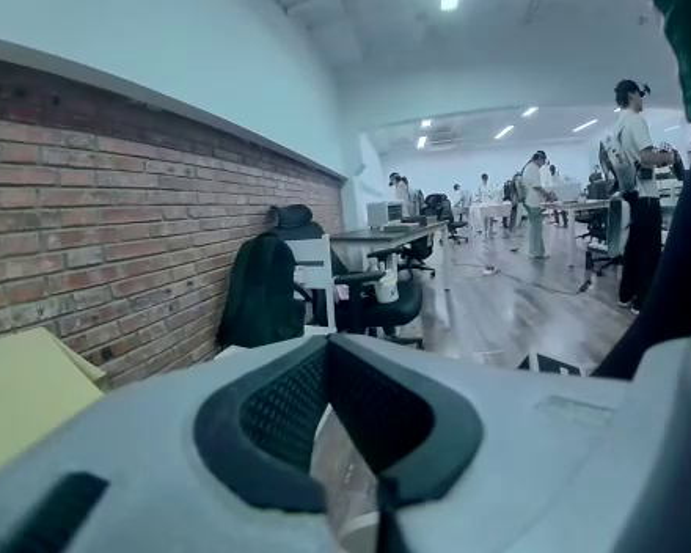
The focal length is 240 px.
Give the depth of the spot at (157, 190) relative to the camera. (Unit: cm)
Approximately 66.1cm.
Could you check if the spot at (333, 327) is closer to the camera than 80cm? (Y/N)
N
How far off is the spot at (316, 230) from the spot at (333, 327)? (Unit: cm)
I'd say 74.3cm.
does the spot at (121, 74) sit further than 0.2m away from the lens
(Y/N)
Y
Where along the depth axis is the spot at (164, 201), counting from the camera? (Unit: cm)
About 69.4cm from the camera.
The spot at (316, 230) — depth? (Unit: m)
I'd say 1.588m.
